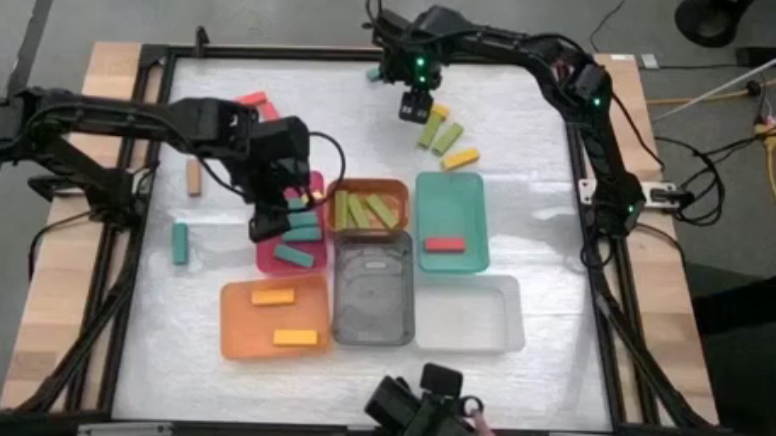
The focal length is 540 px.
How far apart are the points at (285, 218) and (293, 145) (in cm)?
12.0
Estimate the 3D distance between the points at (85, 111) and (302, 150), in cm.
27.7
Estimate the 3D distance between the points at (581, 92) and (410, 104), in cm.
33.0
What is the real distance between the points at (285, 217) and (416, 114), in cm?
34.7
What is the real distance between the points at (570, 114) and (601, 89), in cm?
5.4
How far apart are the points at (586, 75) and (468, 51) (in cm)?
17.7
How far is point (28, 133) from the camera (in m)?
0.66
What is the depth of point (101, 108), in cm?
67.6
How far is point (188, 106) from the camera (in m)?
0.70
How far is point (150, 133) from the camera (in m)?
0.69
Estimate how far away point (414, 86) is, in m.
1.04
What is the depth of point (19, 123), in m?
0.69
